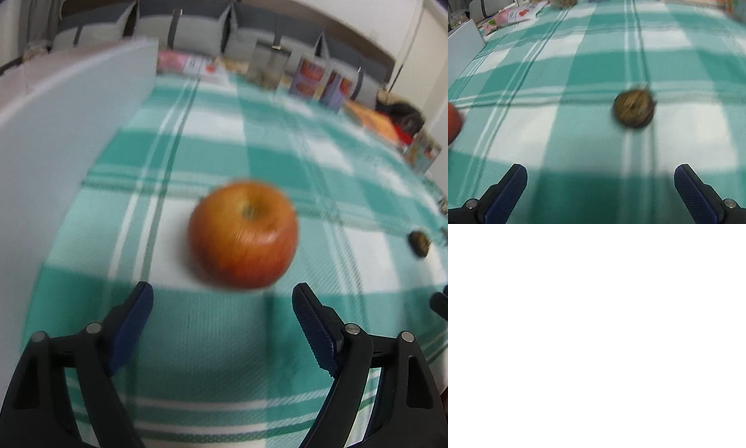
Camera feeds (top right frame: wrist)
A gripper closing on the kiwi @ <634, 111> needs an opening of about 4 cm.
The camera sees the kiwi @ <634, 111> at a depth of 15 cm.
